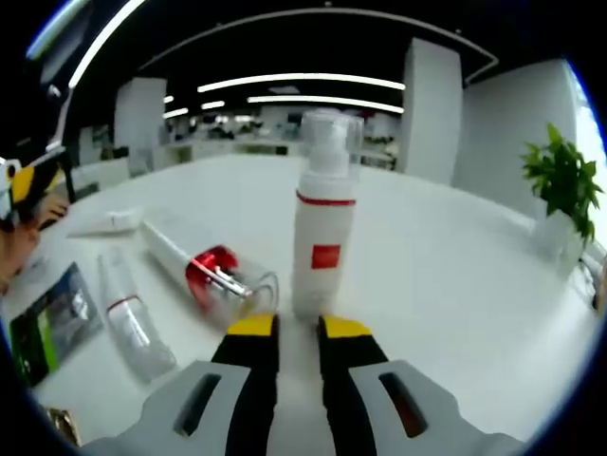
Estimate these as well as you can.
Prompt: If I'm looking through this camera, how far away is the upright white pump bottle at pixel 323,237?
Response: About 100 mm from the camera.

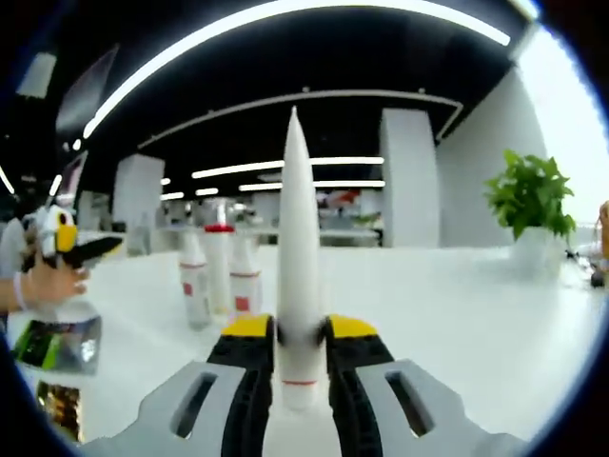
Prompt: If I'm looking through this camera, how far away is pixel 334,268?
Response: About 583 mm from the camera.

